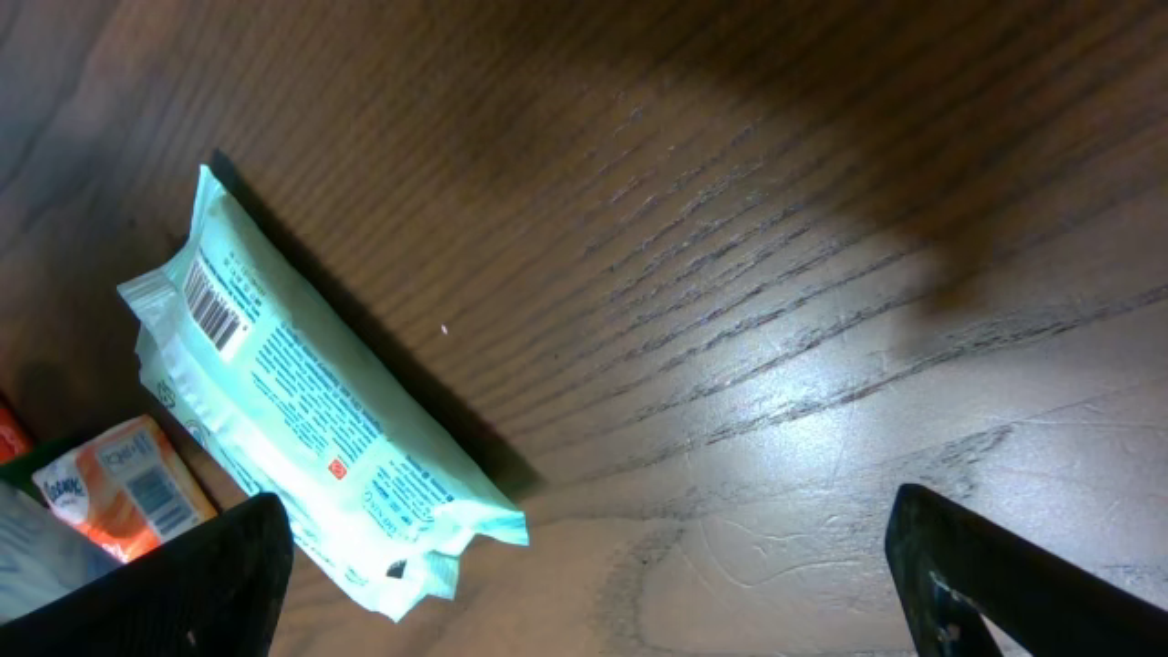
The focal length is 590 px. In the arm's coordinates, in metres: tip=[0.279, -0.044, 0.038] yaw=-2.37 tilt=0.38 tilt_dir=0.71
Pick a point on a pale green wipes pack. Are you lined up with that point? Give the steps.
Pale green wipes pack: pixel (281, 393)
Going straight down, the gripper lands at: (662, 393)
Error right in the picture ≈ -0.101 m
Error up in the picture ≈ -0.012 m
Picture right, in the arm's axes = (cos(yaw), sin(yaw)) = (cos(-2.37), sin(-2.37)) = (-0.717, -0.697)
Picture up, in the arm's axes = (-sin(yaw), cos(yaw)) = (0.697, -0.717)
Move = error right * picture right + error up * picture up = -0.101 * (-0.717, -0.697) + (-0.012) * (0.697, -0.717) = (0.064, 0.079) m
New position = tip + move = (0.279, -0.044) + (0.064, 0.079) = (0.343, 0.035) m
Distance to move = sqrt(0.064^2 + 0.079^2) = 0.102 m
Lined up (within 0.02 m)? 0.102 >= 0.02, so no
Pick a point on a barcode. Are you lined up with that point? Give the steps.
Barcode: pixel (216, 316)
Going straight down, the gripper lands at: (662, 393)
Error right in the picture ≈ -0.122 m
Error up in the picture ≈ 0.007 m
Picture right, in the arm's axes = (cos(yaw), sin(yaw)) = (cos(-2.37), sin(-2.37)) = (-0.717, -0.697)
Picture up, in the arm's axes = (-sin(yaw), cos(yaw)) = (0.697, -0.717)
Move = error right * picture right + error up * picture up = -0.122 * (-0.717, -0.697) + 0.007 * (0.697, -0.717) = (0.092, 0.080) m
New position = tip + move = (0.279, -0.044) + (0.092, 0.080) = (0.371, 0.036) m
Distance to move = sqrt(0.092^2 + 0.080^2) = 0.122 m
Lined up (within 0.02 m)? 0.122 >= 0.02, so no
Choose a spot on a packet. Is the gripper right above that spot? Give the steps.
Packet: pixel (119, 490)
Going straight down, the gripper lands at: (662, 393)
Error right in the picture ≈ -0.198 m
Error up in the picture ≈ -0.075 m
Picture right, in the arm's axes = (cos(yaw), sin(yaw)) = (cos(-2.37), sin(-2.37)) = (-0.717, -0.697)
Picture up, in the arm's axes = (-sin(yaw), cos(yaw)) = (0.697, -0.717)
Move = error right * picture right + error up * picture up = -0.198 * (-0.717, -0.697) + (-0.075) * (0.697, -0.717) = (0.090, 0.192) m
New position = tip + move = (0.279, -0.044) + (0.090, 0.192) = (0.369, 0.148) m
Distance to move = sqrt(0.090^2 + 0.192^2) = 0.212 m
Lined up (within 0.02 m)? 0.212 >= 0.02, so no
